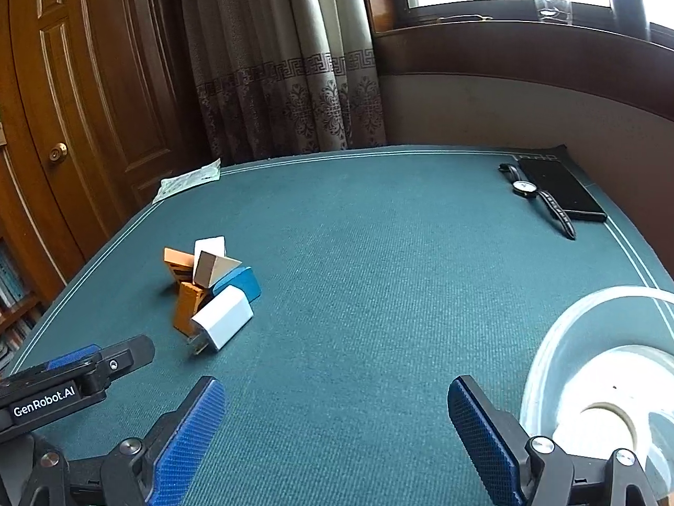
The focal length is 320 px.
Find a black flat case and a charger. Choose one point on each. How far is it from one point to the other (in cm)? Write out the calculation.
Black flat case: pixel (561, 187), depth: about 32.2 cm
Charger: pixel (223, 316), depth: about 22.9 cm
Offset across the image: about 39.9 cm
Depth offset = 32.2 - 22.9 = 9.3 cm
Total distance = sqrt(offset across the image^2 + depth offset^2) = sqrt(39.9^2 + 9.3^2) = 41.0 cm
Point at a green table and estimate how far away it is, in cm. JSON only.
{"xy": [389, 237], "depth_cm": 31.2}
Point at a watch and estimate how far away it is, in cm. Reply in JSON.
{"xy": [524, 187], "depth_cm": 33.4}
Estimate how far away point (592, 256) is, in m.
0.237
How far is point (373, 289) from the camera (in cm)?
25.9
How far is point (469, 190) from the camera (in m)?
0.361
